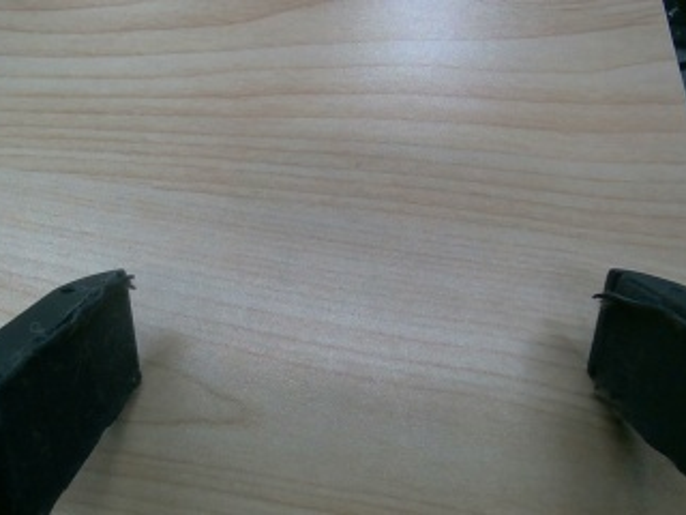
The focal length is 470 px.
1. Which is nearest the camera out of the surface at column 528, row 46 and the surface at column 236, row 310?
the surface at column 236, row 310
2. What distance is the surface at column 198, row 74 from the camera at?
133 mm
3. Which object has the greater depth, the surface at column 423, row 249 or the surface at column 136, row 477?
the surface at column 423, row 249
